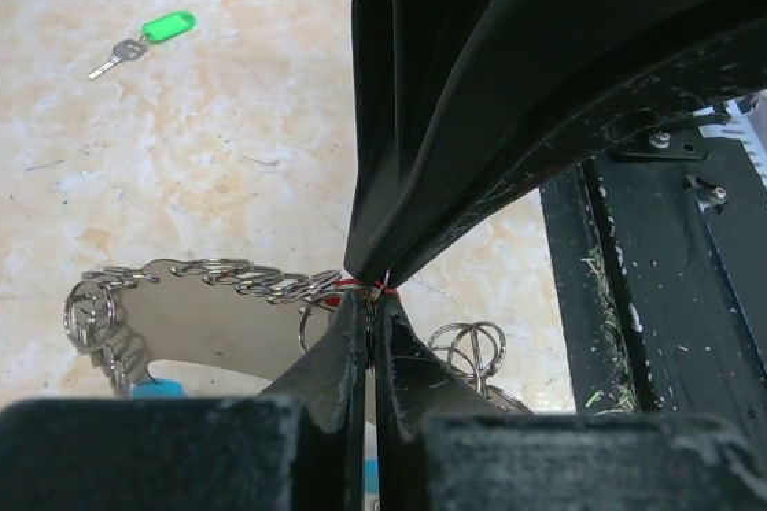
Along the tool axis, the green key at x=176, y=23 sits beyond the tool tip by 34.1 centimetres.
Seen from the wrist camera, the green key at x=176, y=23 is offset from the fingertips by 16.7 centimetres to the left.
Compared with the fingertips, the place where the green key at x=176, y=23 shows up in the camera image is higher.
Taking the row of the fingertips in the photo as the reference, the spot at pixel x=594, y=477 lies below it.
